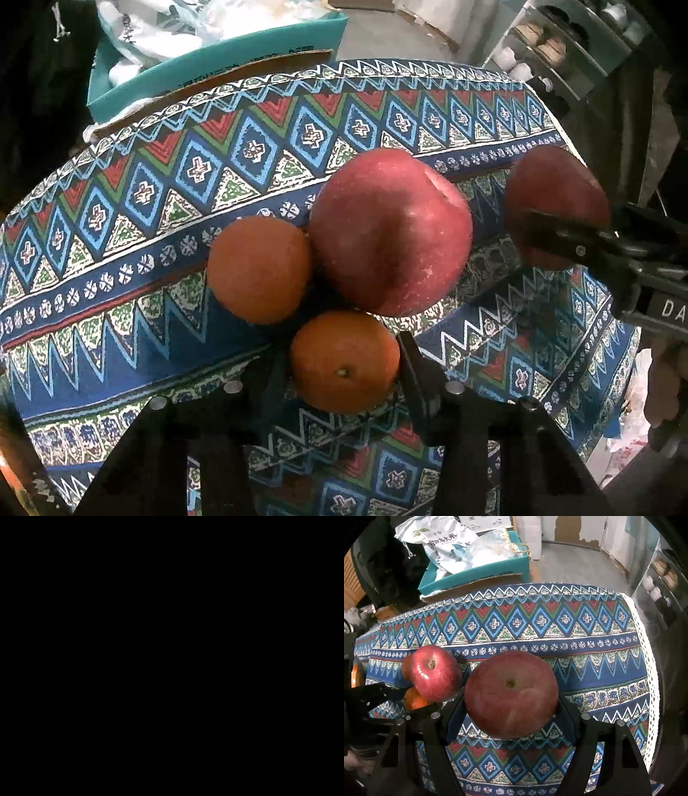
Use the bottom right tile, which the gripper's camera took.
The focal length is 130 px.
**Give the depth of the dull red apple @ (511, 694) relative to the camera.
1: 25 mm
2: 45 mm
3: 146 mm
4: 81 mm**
4

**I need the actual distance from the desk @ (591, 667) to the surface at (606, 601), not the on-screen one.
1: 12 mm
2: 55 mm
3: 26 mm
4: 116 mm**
4

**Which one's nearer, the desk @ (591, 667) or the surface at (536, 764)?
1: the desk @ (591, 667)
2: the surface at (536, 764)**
2

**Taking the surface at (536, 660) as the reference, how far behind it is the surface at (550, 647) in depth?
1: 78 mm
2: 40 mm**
1

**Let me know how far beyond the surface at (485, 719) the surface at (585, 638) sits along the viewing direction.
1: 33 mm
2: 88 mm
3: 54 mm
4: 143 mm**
2

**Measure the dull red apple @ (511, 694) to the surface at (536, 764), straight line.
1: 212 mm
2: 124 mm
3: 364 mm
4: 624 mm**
2

